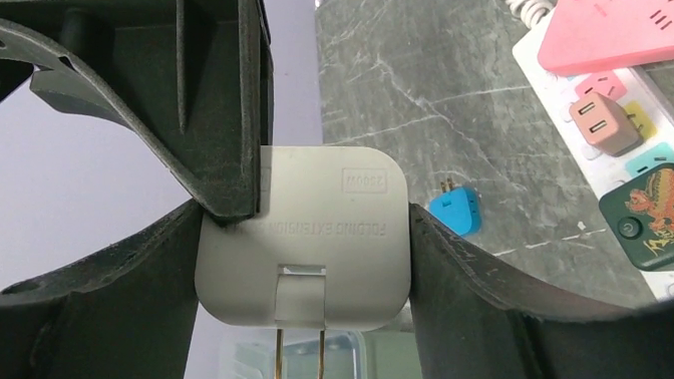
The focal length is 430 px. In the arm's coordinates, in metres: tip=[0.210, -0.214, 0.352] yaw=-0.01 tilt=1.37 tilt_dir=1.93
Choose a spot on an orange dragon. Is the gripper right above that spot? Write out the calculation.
Orange dragon: pixel (653, 203)
Spot straight below the gripper: (667, 240)
Gap right in the image ≈ -0.004 m
Gap up in the image ≈ 0.024 m
Image right, in the arm's axes = (cos(yaw), sin(yaw)) = (cos(-0.01), sin(-0.01)) = (1.000, -0.010)
Image up, in the arm's axes = (-sin(yaw), cos(yaw)) = (0.010, 1.000)
Move = gap right × image right + gap up × image up = -0.004 × (1.000, -0.010) + 0.024 × (0.010, 1.000) = (-0.004, 0.024) m
Target = tip + move = (0.210, -0.214) + (-0.004, 0.024) = (0.206, -0.190) m
Length of the move = √((-0.004)² + 0.024²) = 0.024 m
Lined up (within 0.02 m)? 0.024 ≥ 0.02, so no
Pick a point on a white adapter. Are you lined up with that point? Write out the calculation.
White adapter: pixel (304, 268)
Spot straight below the gripper: (667, 240)
Gap right in the image ≈ 0.012 m (as if seen from straight overhead; perspective puts the point's pixel left of the landing spot)
Gap up in the image ≈ -0.021 m
Image right, in the arm's axes = (cos(yaw), sin(yaw)) = (cos(-0.01), sin(-0.01)) = (1.000, -0.010)
Image up, in the arm's axes = (-sin(yaw), cos(yaw)) = (0.010, 1.000)
Move = gap right × image right + gap up × image up = 0.012 × (1.000, -0.010) + (-0.021) × (0.010, 1.000) = (0.012, -0.021) m
Target = tip + move = (0.210, -0.214) + (0.012, -0.021) = (0.222, -0.235) m
Length of the move = √(0.012² + (-0.021)²) = 0.024 m
Lined up (within 0.02 m)? 0.024 ≥ 0.02, so no
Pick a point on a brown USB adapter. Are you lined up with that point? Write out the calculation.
Brown USB adapter: pixel (609, 130)
Spot straight below the gripper: (667, 240)
Gap right in the image ≈ -0.029 m
Gap up in the image ≈ 0.083 m
Image right, in the arm's axes = (cos(yaw), sin(yaw)) = (cos(-0.01), sin(-0.01)) = (1.000, -0.010)
Image up, in the arm's axes = (-sin(yaw), cos(yaw)) = (0.010, 1.000)
Move = gap right × image right + gap up × image up = -0.029 × (1.000, -0.010) + 0.083 × (0.010, 1.000) = (-0.028, 0.083) m
Target = tip + move = (0.210, -0.214) + (-0.028, 0.083) = (0.182, -0.131) m
Length of the move = √((-0.028)² + 0.083²) = 0.088 m
Lined up (within 0.02 m)? 0.088 ≥ 0.02, so no
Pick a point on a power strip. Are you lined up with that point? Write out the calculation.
Power strip: pixel (671, 140)
Spot straight below the gripper: (667, 240)
Gap right in the image ≈ -0.009 m
Gap up in the image ≈ 0.077 m
Image right, in the arm's axes = (cos(yaw), sin(yaw)) = (cos(-0.01), sin(-0.01)) = (1.000, -0.010)
Image up, in the arm's axes = (-sin(yaw), cos(yaw)) = (0.010, 1.000)
Move = gap right × image right + gap up × image up = -0.009 × (1.000, -0.010) + 0.077 × (0.010, 1.000) = (-0.008, 0.077) m
Target = tip + move = (0.210, -0.214) + (-0.008, 0.077) = (0.202, -0.137) m
Length of the move = √((-0.008)² + 0.077²) = 0.077 m
Lined up (within 0.02 m)? 0.077 ≥ 0.02, so no
